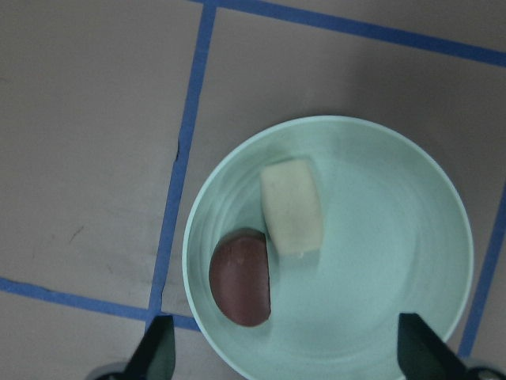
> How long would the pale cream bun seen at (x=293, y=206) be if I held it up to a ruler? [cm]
Roughly 6.8 centimeters
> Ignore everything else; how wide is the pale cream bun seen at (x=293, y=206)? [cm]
Roughly 4.1 centimeters
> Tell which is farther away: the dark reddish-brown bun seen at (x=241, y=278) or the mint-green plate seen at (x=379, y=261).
The mint-green plate
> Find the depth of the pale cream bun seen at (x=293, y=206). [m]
Roughly 0.260 meters
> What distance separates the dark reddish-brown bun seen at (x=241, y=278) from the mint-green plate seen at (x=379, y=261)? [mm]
Roughly 108 millimeters
